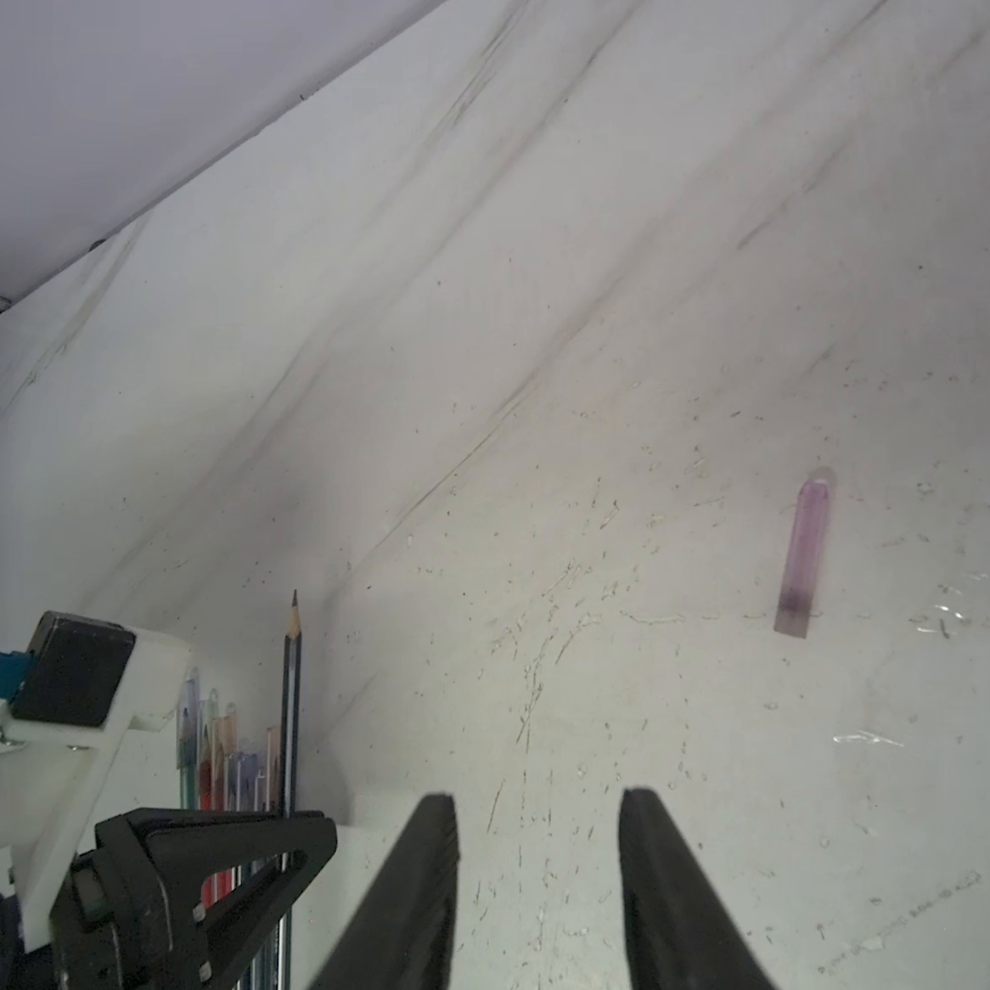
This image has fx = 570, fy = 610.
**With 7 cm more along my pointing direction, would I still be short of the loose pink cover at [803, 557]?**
yes

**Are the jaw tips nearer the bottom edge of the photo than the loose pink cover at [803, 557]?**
yes

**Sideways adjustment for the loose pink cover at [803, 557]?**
right: 9.0 cm

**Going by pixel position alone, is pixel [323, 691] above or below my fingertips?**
above

